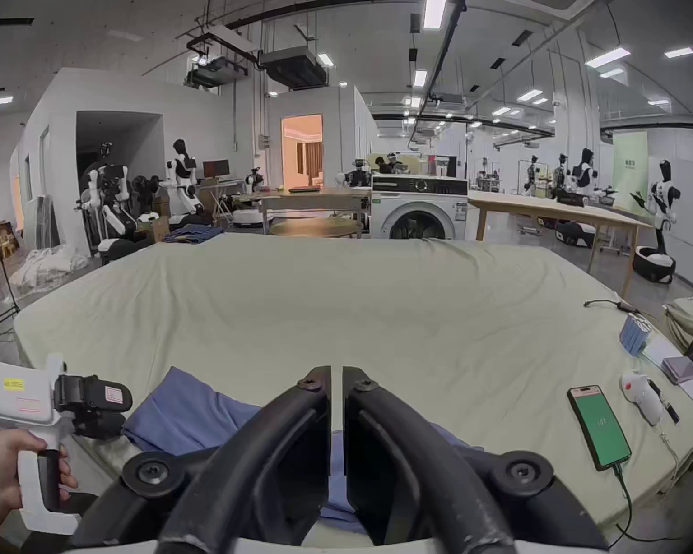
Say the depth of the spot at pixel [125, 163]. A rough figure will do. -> 150 inches.
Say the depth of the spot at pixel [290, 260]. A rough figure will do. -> 35 inches.
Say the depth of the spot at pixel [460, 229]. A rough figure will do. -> 57 inches.
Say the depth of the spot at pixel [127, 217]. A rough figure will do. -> 88 inches.
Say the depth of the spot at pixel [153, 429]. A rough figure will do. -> 9 inches.
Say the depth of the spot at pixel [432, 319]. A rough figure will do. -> 21 inches.
